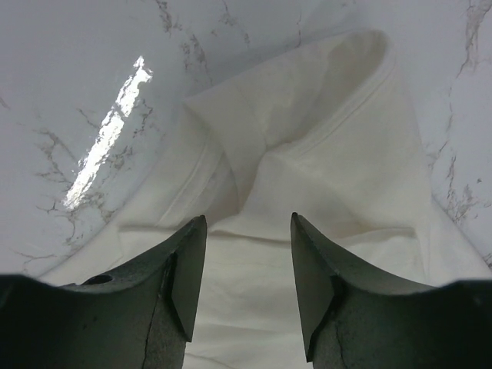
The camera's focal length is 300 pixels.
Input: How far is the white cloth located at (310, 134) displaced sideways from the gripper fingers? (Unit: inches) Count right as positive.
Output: 1.3
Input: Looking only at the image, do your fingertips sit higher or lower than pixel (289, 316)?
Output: higher
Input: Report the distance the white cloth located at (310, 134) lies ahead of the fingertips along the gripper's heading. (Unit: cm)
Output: 3.5
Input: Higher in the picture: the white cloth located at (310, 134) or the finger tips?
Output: the white cloth located at (310, 134)
